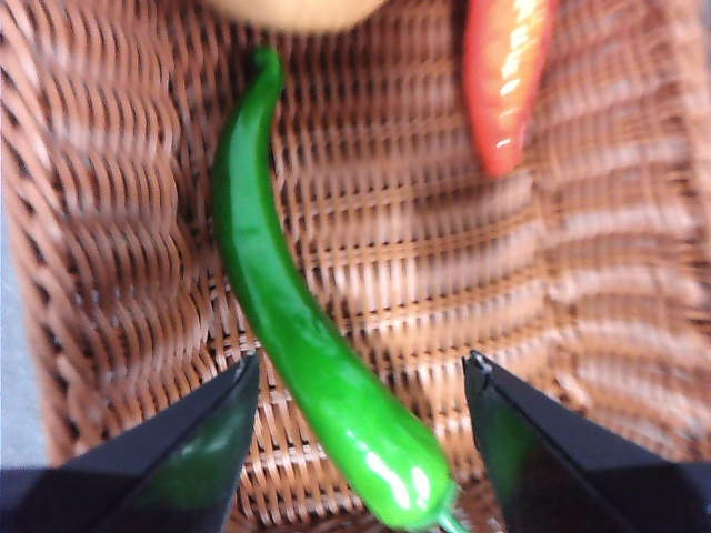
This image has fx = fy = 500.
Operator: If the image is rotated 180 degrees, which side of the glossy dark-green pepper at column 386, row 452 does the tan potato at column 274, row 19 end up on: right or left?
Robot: Right
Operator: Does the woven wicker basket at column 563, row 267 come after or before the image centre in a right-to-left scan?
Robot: Before
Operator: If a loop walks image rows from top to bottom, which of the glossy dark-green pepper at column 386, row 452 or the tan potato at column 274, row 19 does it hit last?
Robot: The glossy dark-green pepper
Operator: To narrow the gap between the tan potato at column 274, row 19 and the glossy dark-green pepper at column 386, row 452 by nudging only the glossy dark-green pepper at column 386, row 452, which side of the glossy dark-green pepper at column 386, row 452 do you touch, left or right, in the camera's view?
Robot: Right
